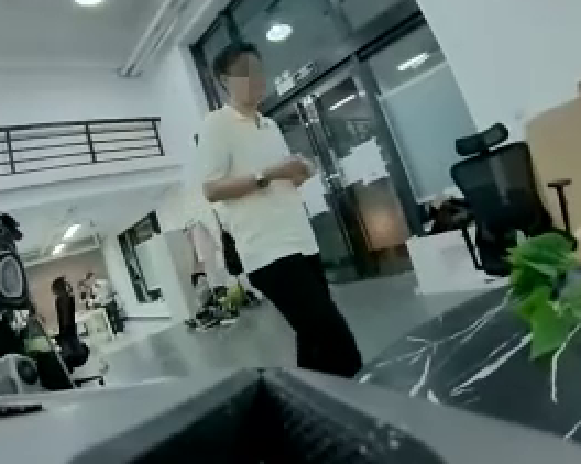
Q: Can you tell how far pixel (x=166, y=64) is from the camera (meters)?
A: 4.955 m
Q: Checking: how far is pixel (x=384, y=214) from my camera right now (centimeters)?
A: 380.0 cm
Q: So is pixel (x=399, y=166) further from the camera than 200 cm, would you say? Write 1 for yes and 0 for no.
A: 1
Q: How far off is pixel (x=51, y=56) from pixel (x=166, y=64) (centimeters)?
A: 191.3 cm
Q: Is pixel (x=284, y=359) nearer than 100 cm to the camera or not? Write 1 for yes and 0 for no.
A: 0
